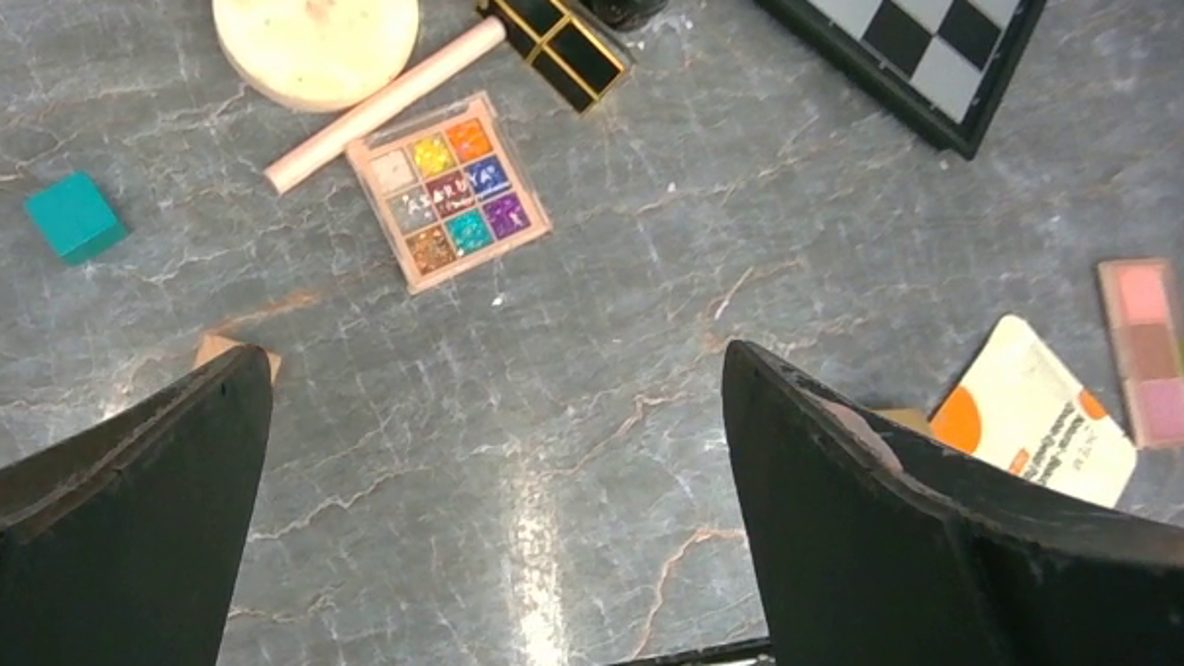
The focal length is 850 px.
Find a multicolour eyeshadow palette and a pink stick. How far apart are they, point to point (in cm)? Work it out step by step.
Multicolour eyeshadow palette: at (454, 191), depth: about 37.5 cm
Pink stick: at (387, 105), depth: about 37.2 cm
Offset across the image: about 4.8 cm
Depth offset = 37.5 - 37.2 = 0.3 cm
Distance = sqrt(offset across the image^2 + depth offset^2) = sqrt(4.8^2 + 0.3^2) = 4.8 cm
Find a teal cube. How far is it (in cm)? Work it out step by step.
Position in the image: (77, 219)
Edges: (53, 183), (98, 254)
Size in the image = sqrt((98 - 53)^2 + (254 - 183)^2) = 84 px
Actual size: about 3.1 cm
Distance = focal length * actual size / size in the image = 850 * 3.1 / 84 = 31.4 cm
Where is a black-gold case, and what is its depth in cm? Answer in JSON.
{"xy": [550, 32], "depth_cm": 38.9}
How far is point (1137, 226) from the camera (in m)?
0.497
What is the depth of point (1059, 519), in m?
0.074
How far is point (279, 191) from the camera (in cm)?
35.6
